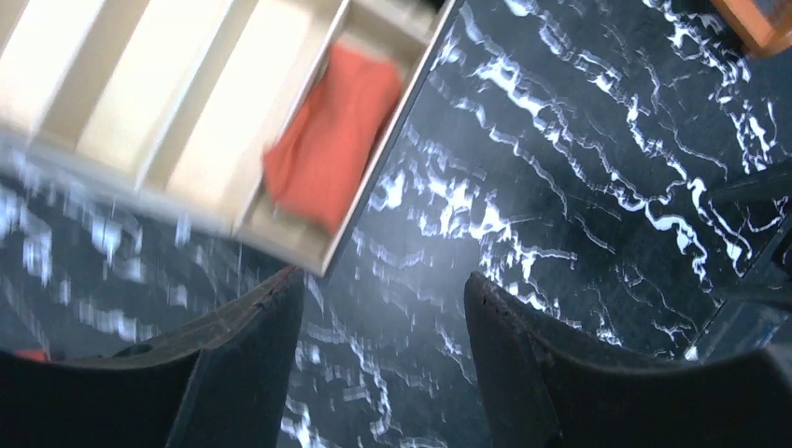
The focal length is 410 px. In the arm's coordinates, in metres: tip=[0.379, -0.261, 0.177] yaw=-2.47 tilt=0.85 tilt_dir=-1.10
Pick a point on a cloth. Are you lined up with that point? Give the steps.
Cloth: at (315, 162)
Spot straight below the gripper: (336, 241)
Offset right in the picture ~ -0.019 m
Offset up in the picture ~ 0.051 m
Picture right, in the arm's axes = (cos(yaw), sin(yaw)) = (cos(-2.47), sin(-2.47)) = (-0.783, -0.622)
Picture up, in the arm's axes = (-sin(yaw), cos(yaw)) = (0.622, -0.783)
Move = offset right * picture right + offset up * picture up = -0.019 * (-0.783, -0.622) + 0.051 * (0.622, -0.783) = (0.047, -0.028) m
Target = tip + move = (0.379, -0.261) + (0.047, -0.028) = (0.426, -0.289) m
Distance to move = sqrt(0.047**2 + (-0.028)**2) = 0.055 m
Lined up (within 0.02 m)? 0.055 >= 0.02, so no
